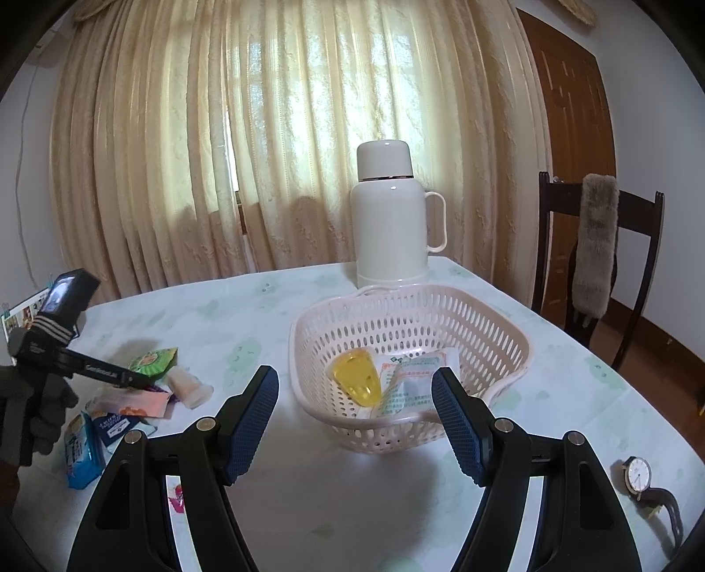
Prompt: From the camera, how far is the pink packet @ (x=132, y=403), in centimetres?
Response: About 19.2 centimetres from the camera.

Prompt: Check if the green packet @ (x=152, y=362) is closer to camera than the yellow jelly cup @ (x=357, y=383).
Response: No.

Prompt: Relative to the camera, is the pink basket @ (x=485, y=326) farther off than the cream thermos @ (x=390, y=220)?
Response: No.

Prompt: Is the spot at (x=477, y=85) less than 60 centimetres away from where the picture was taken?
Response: No.

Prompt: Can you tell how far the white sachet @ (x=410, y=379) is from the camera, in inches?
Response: Somewhere near 8.1 inches.

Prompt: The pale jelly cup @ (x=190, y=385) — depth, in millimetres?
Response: Maybe 232 millimetres.

